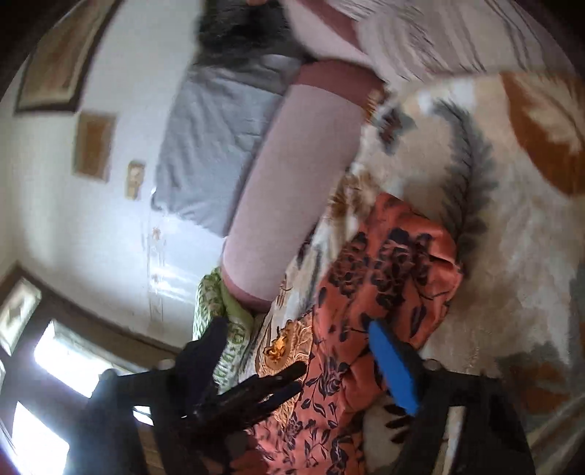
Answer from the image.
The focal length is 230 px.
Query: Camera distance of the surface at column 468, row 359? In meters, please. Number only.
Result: 0.108
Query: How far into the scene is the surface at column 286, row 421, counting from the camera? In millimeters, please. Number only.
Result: 300
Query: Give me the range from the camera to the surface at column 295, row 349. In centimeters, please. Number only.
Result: 38.3
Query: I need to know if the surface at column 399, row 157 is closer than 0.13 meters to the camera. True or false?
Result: false
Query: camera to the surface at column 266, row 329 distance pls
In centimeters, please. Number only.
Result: 62.8
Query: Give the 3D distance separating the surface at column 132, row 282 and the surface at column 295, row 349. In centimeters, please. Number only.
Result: 115.5
